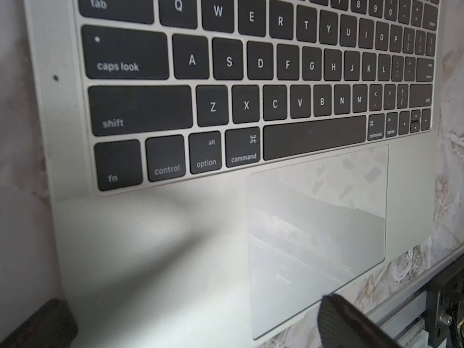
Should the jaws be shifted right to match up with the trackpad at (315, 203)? yes
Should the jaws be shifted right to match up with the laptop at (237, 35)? yes
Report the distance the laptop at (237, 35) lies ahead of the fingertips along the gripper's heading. 6.7 centimeters
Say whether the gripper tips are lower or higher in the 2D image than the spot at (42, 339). higher
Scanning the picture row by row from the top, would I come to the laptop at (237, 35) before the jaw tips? yes
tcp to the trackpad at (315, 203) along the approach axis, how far 7.1 centimeters
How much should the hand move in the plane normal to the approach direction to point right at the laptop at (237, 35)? right by 1.9 centimeters, up by 7.9 centimeters
